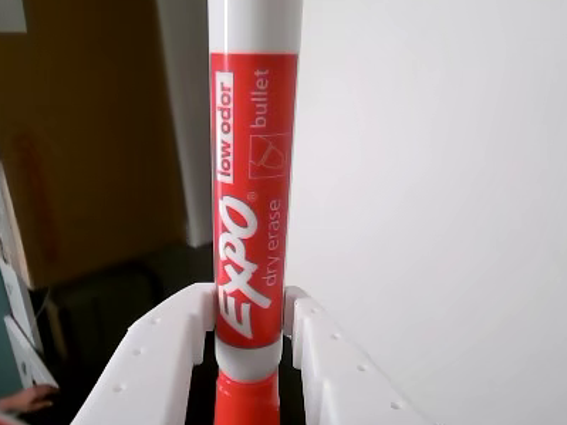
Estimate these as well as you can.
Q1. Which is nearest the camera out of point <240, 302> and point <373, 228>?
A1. point <240, 302>

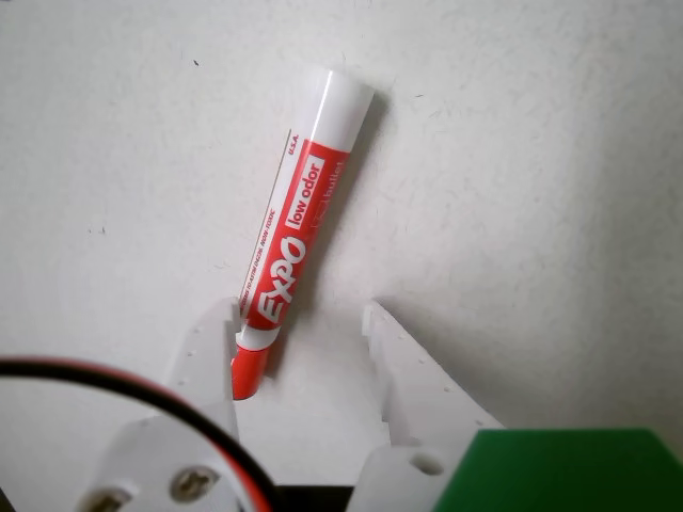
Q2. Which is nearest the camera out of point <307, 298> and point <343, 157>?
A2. point <343, 157>

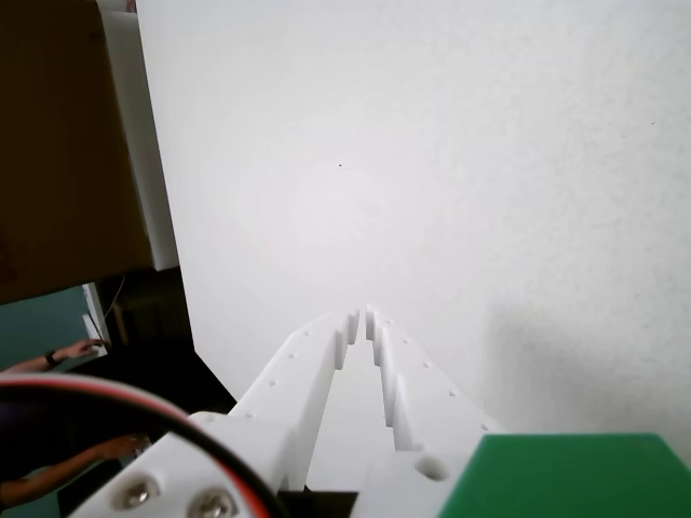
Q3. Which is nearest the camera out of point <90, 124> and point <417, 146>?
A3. point <417, 146>

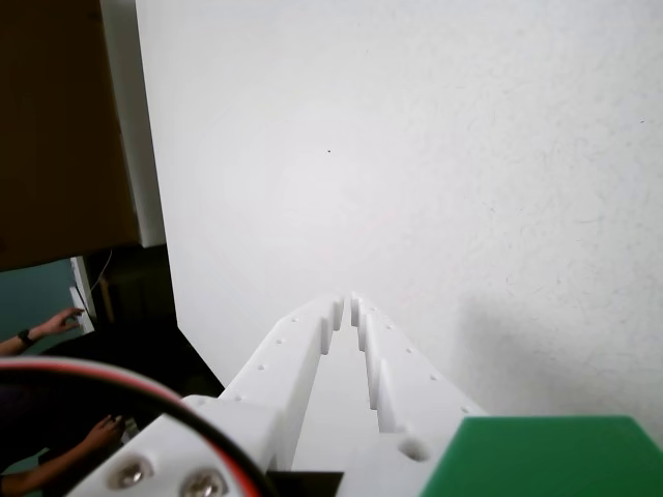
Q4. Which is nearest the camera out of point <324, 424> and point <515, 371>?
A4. point <515, 371>

